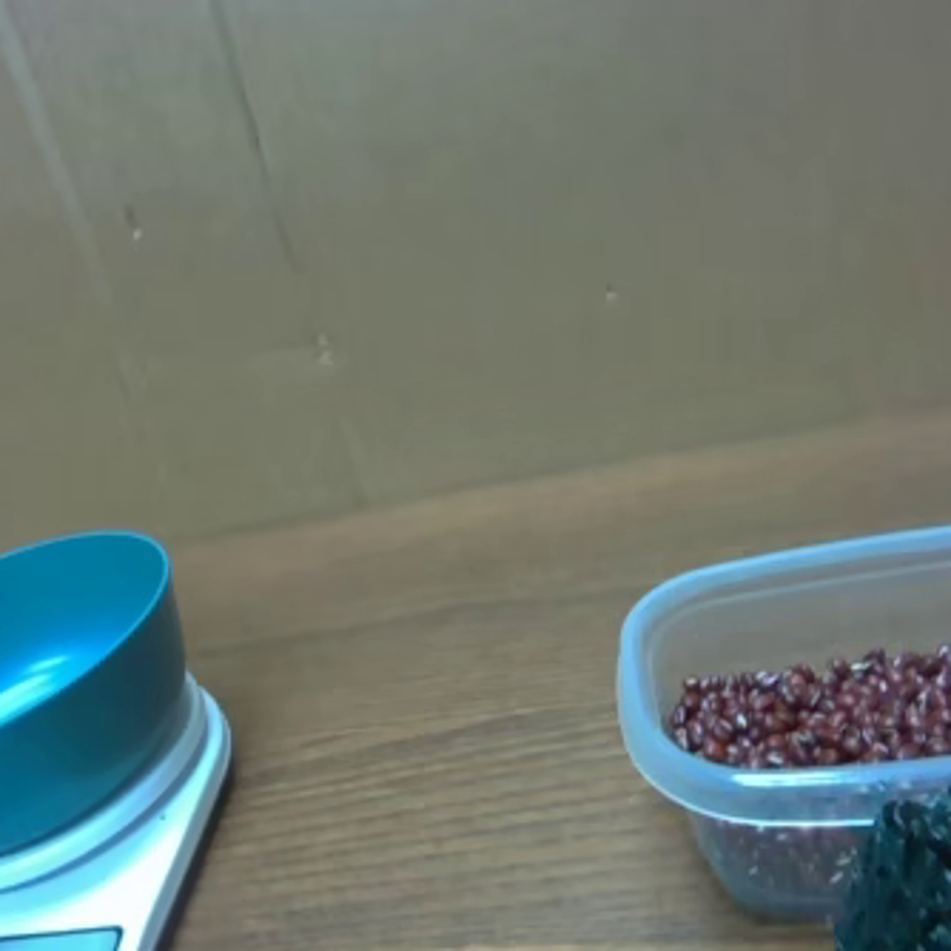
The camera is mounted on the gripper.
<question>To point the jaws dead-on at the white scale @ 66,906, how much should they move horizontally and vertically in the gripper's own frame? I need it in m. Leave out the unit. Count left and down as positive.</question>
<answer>[+0.131, +0.205]</answer>
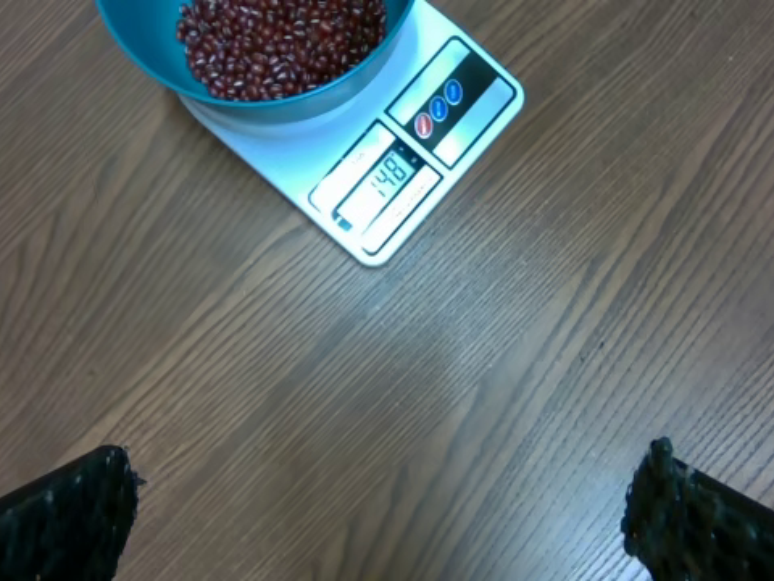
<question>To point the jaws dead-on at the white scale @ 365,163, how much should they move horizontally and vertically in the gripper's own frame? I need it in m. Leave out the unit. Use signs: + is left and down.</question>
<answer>[+0.016, -0.001]</answer>
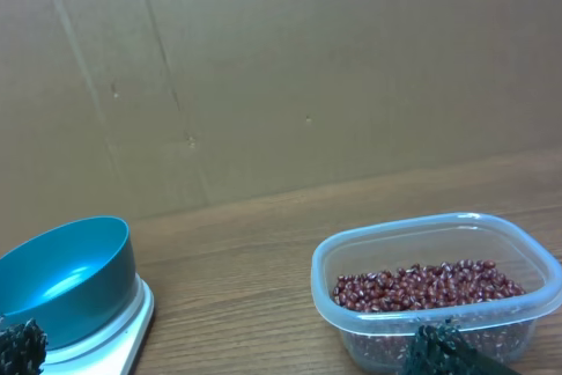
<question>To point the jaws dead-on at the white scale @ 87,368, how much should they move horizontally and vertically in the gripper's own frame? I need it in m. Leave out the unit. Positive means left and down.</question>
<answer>[+0.131, +0.205]</answer>
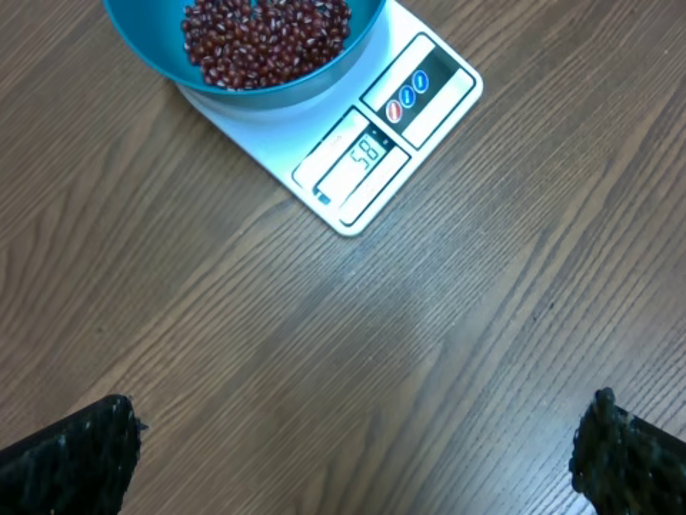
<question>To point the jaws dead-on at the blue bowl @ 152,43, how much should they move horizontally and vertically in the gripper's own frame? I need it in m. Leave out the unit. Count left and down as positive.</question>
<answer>[+0.128, -0.067]</answer>
